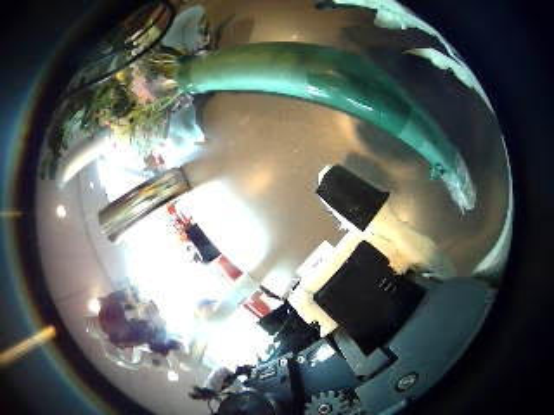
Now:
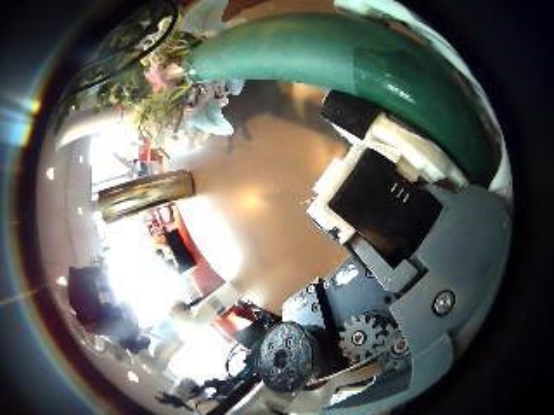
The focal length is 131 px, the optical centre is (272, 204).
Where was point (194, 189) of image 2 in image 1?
[189, 184]
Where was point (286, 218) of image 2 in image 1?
[275, 202]
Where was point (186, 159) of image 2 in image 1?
[178, 156]
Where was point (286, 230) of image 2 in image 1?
[279, 217]
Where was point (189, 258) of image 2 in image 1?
[212, 249]
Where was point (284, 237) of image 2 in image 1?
[280, 225]
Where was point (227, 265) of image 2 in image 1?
[238, 255]
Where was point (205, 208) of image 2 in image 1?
[203, 201]
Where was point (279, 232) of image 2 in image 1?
[273, 220]
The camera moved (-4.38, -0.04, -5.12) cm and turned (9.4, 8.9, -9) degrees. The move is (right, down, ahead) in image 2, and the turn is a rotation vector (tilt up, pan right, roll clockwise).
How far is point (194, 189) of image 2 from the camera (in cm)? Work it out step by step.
Same point in image 1: (189, 184)
Lens distortion: too large to triangulate
Estimated depth ≈ 35.9 cm
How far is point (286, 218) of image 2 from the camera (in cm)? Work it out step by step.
Same point in image 1: (275, 202)
Lens distortion: small
Corrected for the turn = (275, 202) rotated by (-9.4, -8.9, 9) degrees = (253, 223)
Disparity in x = 253 − 286 = -33 px
Pixels from centre = 253 − 272 = -19 px
Depth = (focal length × move right − pixels from centre × move ahead) ÷ disparity = (131 × (-4.38) − (-19) × (-5.12)) ÷ (-33) = (-573.78 − 97.28) ÷ (-33) = -671.06 ÷ (-33) = 20.3 cm
